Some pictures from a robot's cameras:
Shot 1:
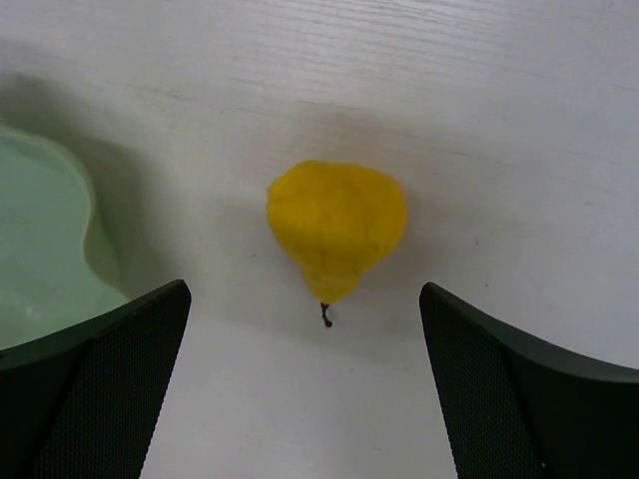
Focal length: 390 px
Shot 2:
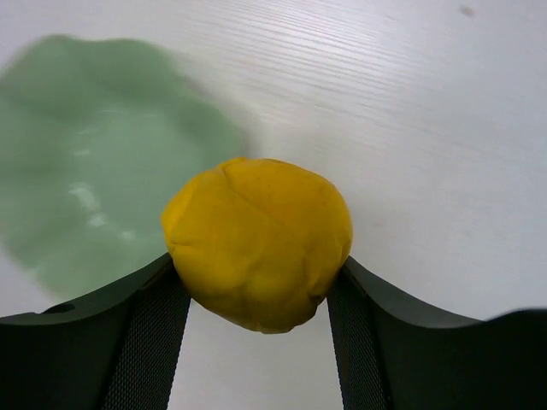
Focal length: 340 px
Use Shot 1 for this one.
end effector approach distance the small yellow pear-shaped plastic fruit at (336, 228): 27 mm
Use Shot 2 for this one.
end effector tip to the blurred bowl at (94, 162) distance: 228 mm
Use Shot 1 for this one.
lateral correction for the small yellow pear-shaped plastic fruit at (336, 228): Right
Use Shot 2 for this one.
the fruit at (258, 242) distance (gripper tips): 47 mm
